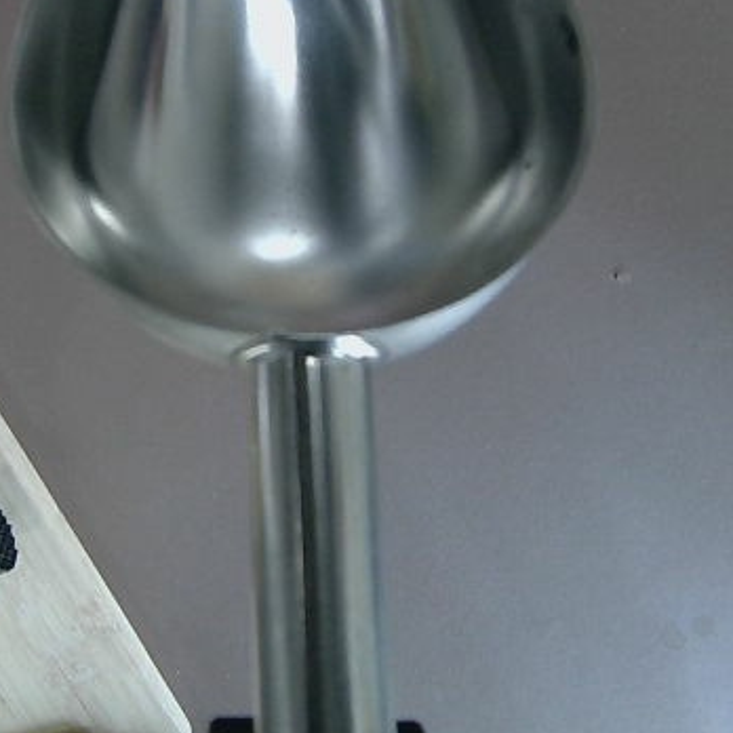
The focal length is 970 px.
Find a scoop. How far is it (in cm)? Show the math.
Location: (302, 72)
Opposite edges: (66, 246), (527, 246)
Span in pixels = 527 − 66 = 461 px
Physical span ≈ 6.1 cm
Distance = focal length × physical span / span in pixels = 970 × 6.1 / 461 = 12.8 cm
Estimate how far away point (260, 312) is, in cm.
11.8
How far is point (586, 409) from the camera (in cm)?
44.4
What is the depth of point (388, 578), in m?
0.461
